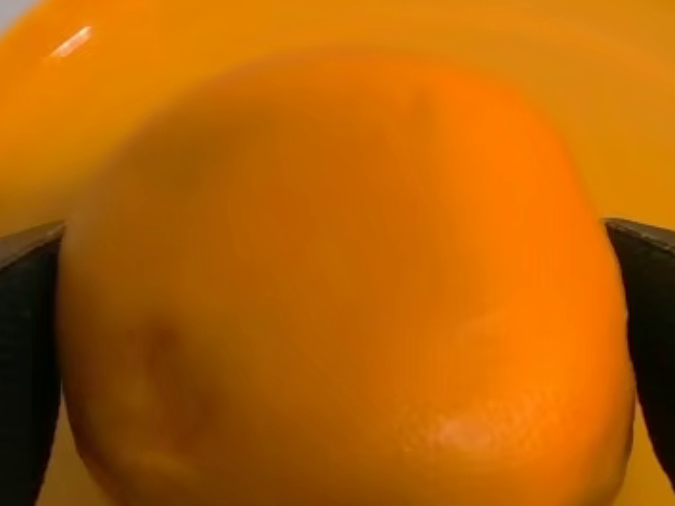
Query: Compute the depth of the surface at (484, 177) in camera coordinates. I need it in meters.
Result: About 0.076 m
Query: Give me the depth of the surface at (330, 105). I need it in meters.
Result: About 0.080 m
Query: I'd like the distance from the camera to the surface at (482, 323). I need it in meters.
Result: About 0.071 m
